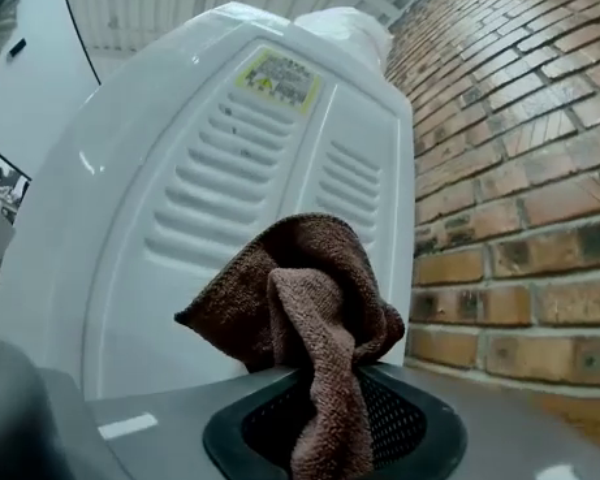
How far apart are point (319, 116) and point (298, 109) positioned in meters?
0.018

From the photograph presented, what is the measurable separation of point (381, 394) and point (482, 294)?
0.229m

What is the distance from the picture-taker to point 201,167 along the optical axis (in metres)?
0.107

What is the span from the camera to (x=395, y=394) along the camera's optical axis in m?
0.058

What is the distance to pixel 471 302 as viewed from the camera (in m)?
0.190

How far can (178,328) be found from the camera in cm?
9.8

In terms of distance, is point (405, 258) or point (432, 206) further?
point (432, 206)

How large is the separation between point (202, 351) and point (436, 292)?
0.302 metres

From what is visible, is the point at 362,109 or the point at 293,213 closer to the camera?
the point at 293,213

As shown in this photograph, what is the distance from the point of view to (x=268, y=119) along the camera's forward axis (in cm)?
13.0

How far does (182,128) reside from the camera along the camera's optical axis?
4.23 inches

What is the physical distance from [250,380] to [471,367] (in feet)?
0.871

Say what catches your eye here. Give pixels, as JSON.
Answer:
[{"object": "cloth", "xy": [310, 315]}]

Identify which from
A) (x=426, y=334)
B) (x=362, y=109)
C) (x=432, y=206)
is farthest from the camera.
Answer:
(x=432, y=206)

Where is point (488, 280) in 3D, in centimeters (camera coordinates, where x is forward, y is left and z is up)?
(17.7, -23.9, -4.6)

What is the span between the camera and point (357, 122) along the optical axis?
0.164 meters

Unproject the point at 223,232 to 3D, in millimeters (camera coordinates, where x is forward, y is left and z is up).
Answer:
(103, 40, 5)

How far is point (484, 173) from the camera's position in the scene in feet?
0.721
